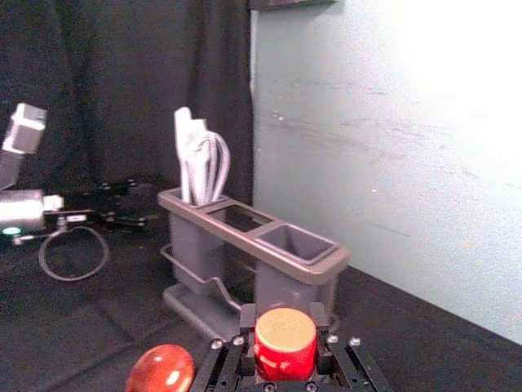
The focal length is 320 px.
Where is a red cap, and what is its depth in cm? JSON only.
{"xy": [285, 345], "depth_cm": 12.7}
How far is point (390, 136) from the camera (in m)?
0.748
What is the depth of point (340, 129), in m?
0.830
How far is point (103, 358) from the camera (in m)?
0.363
